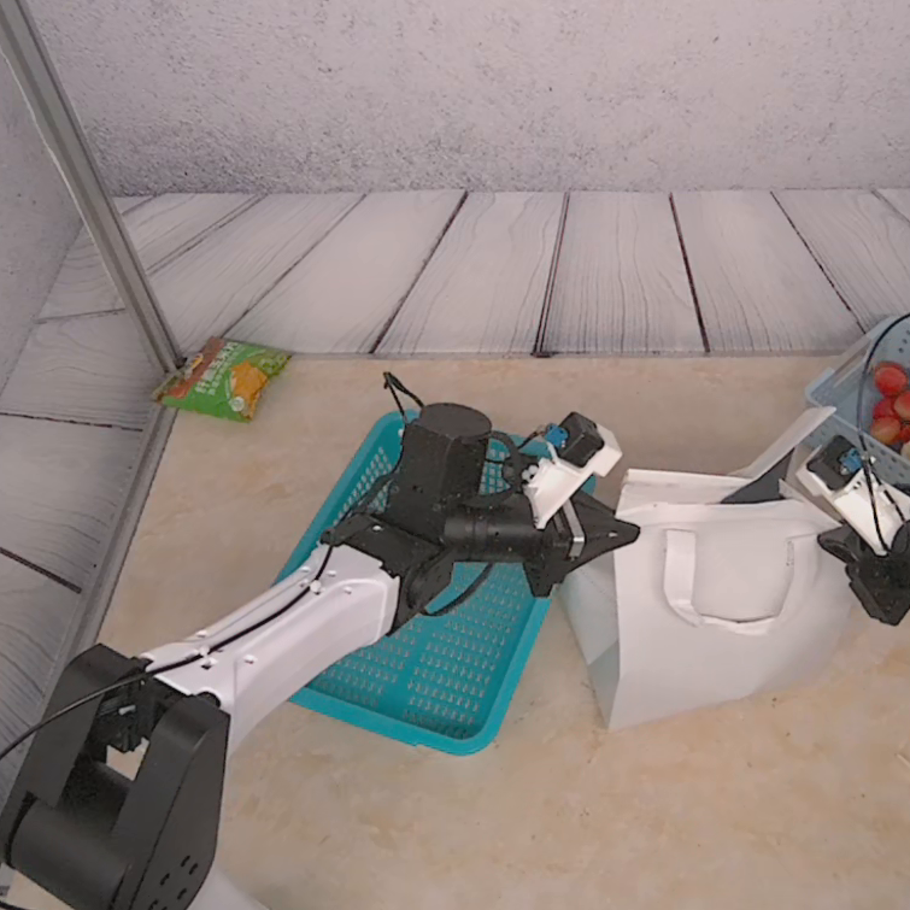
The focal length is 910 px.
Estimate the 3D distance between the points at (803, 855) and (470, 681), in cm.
35.5
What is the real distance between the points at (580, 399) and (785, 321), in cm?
30.1
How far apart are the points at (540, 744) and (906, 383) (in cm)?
63.8
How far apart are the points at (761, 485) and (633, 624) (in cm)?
17.1
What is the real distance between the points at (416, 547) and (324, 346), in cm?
68.3
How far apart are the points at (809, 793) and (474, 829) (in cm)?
31.8
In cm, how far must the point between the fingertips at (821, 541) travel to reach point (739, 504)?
8.5
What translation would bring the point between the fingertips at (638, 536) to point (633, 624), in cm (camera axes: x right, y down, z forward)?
-0.2, 8.2, 2.4
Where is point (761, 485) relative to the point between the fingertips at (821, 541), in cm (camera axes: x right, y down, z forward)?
-6.1, -5.2, -3.3
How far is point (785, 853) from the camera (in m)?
0.83
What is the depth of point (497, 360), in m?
1.25
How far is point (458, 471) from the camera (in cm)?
68.5
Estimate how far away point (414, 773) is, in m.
0.88
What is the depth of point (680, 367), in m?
1.24
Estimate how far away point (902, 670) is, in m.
0.94
